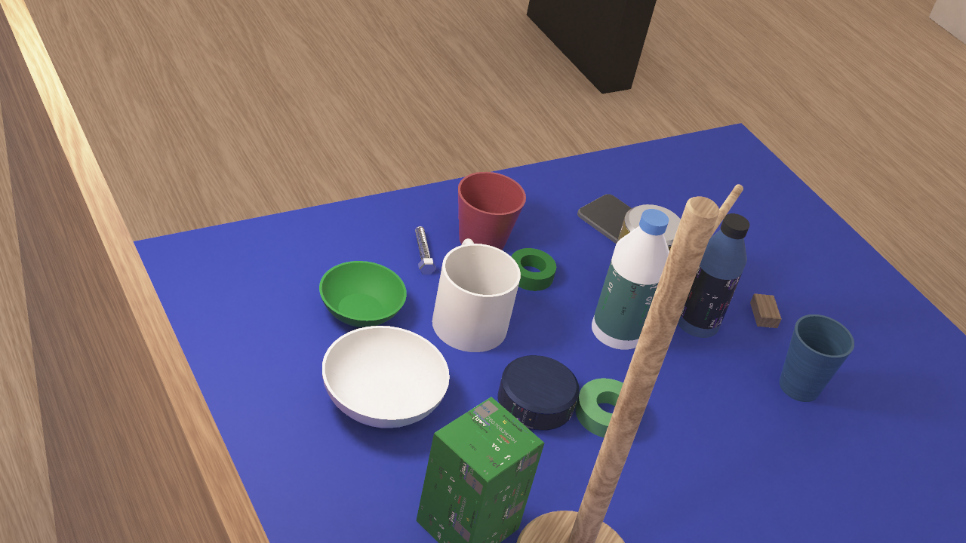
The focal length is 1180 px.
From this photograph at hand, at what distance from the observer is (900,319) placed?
1.50 metres

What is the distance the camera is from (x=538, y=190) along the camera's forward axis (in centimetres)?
158.5

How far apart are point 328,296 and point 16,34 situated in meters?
0.46

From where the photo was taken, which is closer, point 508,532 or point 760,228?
point 508,532

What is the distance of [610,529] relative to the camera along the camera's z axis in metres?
1.17

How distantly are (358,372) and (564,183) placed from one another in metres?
0.47

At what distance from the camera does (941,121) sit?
325.6 centimetres

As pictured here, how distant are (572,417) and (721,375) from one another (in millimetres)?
204

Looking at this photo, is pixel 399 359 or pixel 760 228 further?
pixel 760 228

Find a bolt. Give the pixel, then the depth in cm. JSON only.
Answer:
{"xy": [424, 253], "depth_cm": 143.0}

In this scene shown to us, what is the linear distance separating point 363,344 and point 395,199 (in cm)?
29.3

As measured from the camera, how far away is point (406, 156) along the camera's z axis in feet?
8.99

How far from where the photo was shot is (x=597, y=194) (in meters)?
1.60

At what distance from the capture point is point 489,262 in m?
1.36

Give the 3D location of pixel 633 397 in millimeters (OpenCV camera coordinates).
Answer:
(123, 103, 967)

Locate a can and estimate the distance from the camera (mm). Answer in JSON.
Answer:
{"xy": [539, 392], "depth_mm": 1261}

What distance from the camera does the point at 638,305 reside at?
4.380 ft

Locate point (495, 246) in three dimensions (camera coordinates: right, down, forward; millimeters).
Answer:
(15, -31, 1459)

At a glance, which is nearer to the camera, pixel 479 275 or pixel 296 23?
pixel 479 275
